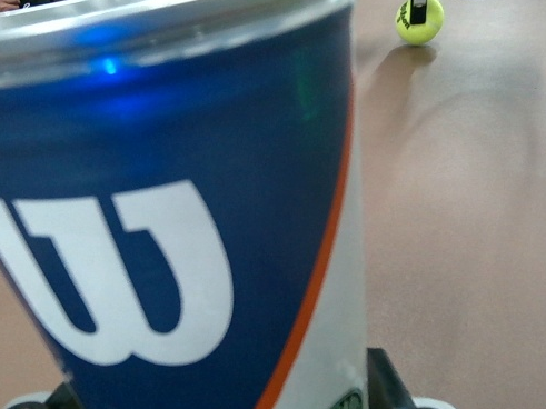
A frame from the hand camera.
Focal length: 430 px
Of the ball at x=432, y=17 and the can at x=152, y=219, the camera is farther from the ball.
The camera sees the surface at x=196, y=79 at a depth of 64 mm.
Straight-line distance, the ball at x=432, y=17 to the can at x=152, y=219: 688 mm.
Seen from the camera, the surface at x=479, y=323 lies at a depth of 260 mm.
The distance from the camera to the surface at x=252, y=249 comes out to 77 mm.
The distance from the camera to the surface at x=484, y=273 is 291 mm.
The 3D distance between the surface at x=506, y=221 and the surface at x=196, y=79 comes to 329 mm.
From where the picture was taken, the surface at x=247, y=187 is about 73 mm away.
